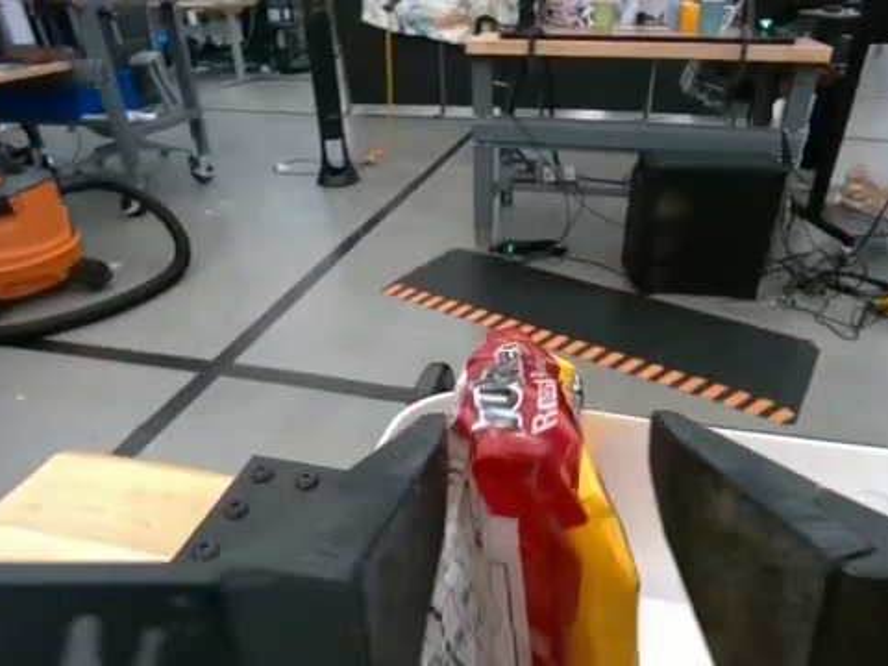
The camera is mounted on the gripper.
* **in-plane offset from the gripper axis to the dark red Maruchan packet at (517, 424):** left 0.6 centimetres, up 0.8 centimetres
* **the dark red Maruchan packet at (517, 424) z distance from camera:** 10.0 centimetres
